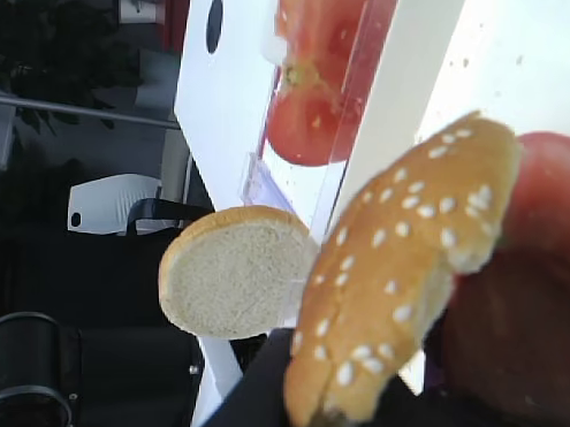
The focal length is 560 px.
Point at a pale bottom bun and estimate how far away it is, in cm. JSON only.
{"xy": [233, 268], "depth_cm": 28.8}
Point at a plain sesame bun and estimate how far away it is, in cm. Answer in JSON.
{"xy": [419, 228], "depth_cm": 7.9}
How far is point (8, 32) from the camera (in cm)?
266.3
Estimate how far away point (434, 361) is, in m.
0.173
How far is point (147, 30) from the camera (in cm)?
285.4
